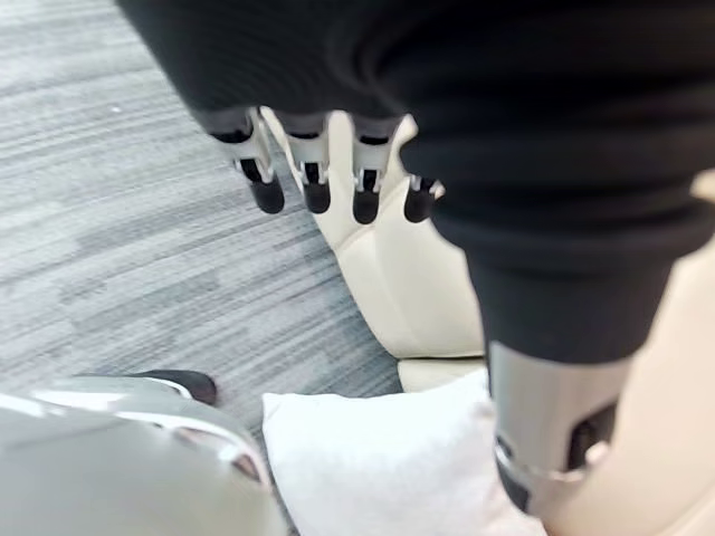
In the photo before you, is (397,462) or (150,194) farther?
(150,194)

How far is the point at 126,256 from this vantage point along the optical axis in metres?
0.50

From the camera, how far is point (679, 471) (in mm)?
290

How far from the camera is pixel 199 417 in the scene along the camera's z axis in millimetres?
195

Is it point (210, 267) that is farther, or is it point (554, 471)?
point (210, 267)

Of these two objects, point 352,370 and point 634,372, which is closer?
point 634,372

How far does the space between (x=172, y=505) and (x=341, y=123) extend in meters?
0.33

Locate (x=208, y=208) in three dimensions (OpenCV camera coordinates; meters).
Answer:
(-0.259, -0.114, 0.554)

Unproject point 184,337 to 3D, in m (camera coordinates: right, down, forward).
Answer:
(-0.274, 0.091, 0.510)

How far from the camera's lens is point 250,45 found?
0.05 m

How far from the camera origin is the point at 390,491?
11.45 inches

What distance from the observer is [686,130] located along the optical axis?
38mm

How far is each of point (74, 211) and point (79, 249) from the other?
0.06m

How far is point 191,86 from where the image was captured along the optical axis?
0.216ft

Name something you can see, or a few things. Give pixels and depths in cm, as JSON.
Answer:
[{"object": "white cushion", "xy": [380, 458], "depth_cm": 31.0}]

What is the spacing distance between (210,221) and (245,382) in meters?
0.27

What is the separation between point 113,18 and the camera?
560mm

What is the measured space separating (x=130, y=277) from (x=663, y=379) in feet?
2.15
